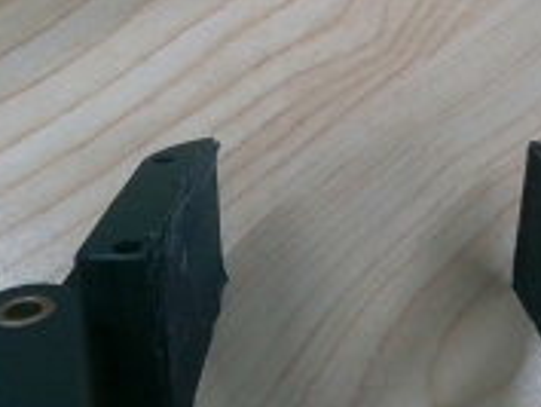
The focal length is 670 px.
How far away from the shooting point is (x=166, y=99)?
0.127 metres

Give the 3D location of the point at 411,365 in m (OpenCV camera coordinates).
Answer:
(0.022, 0.026, 0.103)

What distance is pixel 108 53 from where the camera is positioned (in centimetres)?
13.3

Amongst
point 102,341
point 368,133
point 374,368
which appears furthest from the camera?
point 368,133

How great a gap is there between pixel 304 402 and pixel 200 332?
0.074ft

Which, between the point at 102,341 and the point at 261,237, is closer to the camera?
the point at 102,341

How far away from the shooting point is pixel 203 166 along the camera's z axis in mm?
94

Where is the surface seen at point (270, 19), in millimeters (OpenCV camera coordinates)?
(0, -37, 136)

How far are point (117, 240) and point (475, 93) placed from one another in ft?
0.267

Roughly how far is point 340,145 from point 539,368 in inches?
2.03

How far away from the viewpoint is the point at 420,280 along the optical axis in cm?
10.9

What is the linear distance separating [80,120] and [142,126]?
11 mm

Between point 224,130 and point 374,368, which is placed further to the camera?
point 224,130

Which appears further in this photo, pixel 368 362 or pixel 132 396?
pixel 368 362

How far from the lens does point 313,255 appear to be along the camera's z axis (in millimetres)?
112

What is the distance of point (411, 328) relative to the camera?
0.105 meters

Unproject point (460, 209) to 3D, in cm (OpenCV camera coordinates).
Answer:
(3.4, 0.1, 11.5)

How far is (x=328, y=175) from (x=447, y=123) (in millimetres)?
26

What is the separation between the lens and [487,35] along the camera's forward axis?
13.4 cm

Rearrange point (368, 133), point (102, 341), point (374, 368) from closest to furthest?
point (102, 341), point (374, 368), point (368, 133)

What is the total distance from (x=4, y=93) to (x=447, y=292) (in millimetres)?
89

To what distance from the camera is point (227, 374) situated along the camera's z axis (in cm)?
10.3

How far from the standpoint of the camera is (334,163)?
0.394 ft
